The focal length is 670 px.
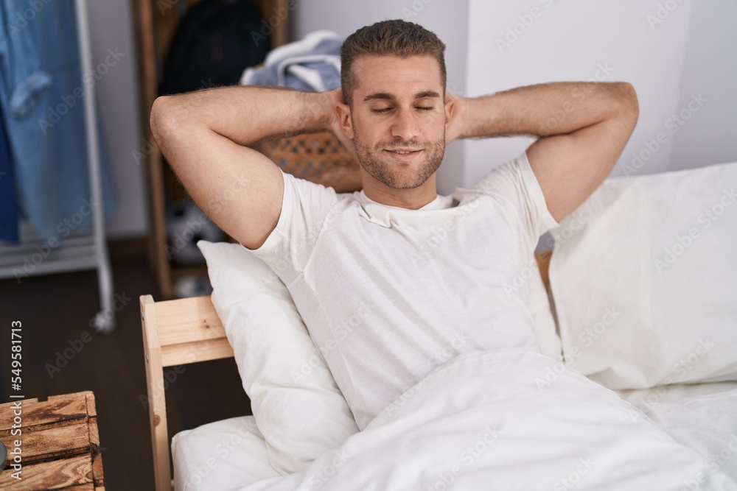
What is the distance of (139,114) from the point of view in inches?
116

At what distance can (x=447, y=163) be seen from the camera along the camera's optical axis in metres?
1.70

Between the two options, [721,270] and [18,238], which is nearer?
[721,270]

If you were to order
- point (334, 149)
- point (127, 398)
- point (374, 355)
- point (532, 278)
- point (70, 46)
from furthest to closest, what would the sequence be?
point (70, 46) → point (127, 398) → point (334, 149) → point (532, 278) → point (374, 355)

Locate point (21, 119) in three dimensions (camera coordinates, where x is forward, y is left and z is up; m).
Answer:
(2.29, 1.18, 0.43)

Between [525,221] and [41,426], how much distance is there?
95 centimetres

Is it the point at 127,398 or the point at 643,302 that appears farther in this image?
the point at 127,398

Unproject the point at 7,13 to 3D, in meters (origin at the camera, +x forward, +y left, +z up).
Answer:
(2.16, 1.15, 0.74)

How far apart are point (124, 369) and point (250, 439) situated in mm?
1231

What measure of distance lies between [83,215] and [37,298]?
0.39m

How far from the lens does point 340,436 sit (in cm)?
115

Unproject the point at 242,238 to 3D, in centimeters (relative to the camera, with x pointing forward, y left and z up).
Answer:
(123, 23, 1)

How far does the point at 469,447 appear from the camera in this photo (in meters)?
0.91

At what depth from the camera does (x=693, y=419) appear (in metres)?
1.13

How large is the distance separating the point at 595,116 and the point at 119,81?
7.79 ft

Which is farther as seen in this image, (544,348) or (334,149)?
(334,149)

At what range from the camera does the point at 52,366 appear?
7.35 ft

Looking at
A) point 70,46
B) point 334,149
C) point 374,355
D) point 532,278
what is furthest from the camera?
point 70,46

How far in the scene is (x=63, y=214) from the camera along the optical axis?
2605 mm

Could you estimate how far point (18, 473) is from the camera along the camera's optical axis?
0.91 m

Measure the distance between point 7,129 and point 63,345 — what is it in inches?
30.3

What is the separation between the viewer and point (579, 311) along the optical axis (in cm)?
140

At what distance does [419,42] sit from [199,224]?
1.79 metres
